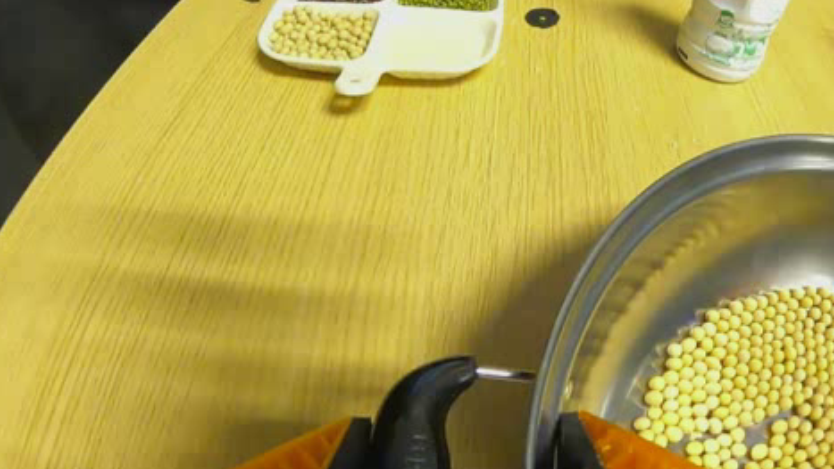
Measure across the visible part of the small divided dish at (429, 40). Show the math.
Physical size ≈ 16.0 cm
Edge pixels: (261, 24), (502, 24)
Apparent size = 502 − 261 = 241 px
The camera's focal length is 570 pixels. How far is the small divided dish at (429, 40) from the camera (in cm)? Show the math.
Distance = focal length × physical size ÷ apparent size = 570 × 16.0 ÷ 241 = 37.8 cm
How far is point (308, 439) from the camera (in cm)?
12.3
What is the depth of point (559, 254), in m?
0.254
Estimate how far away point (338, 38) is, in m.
0.342
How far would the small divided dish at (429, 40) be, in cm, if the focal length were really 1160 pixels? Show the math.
Distance = focal length × physical size ÷ apparent size = 1160 × 16.0 ÷ 241 = 77.0 cm
